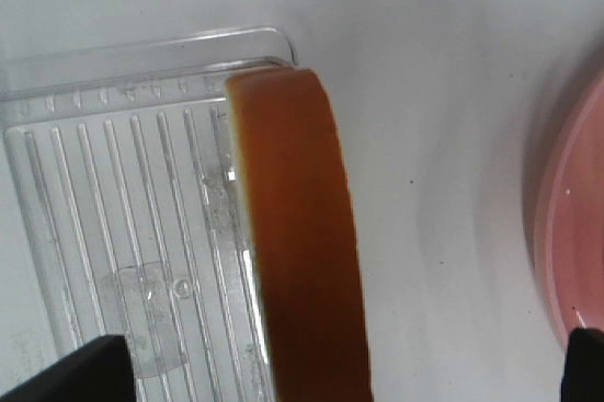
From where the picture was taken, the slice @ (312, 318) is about 106 millimetres away.
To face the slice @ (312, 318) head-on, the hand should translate 7 millimetres to the left and 18 millimetres up.
